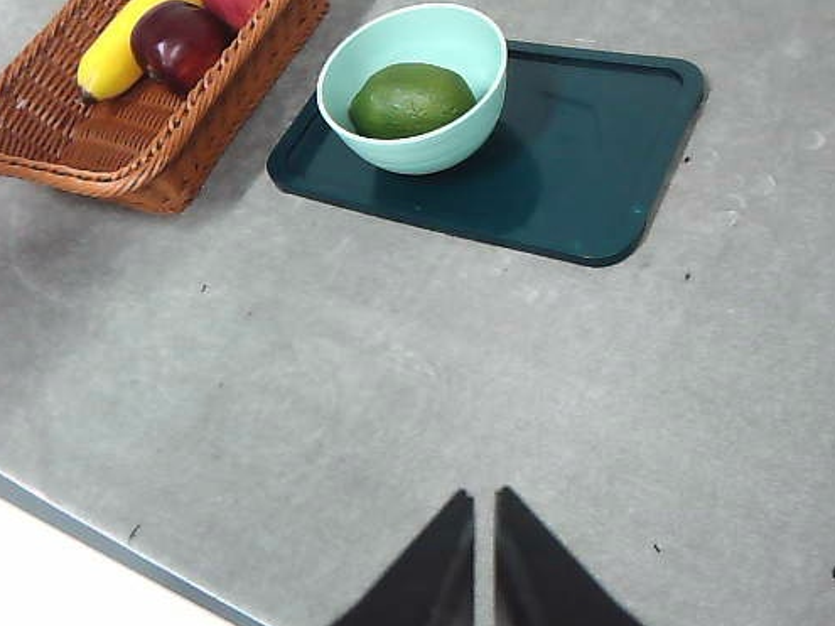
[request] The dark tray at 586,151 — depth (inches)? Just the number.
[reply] 19
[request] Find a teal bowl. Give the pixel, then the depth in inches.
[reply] 414,154, 18in
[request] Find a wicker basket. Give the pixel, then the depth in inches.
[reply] 98,132, 23in
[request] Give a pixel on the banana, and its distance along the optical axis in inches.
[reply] 135,12, 23in
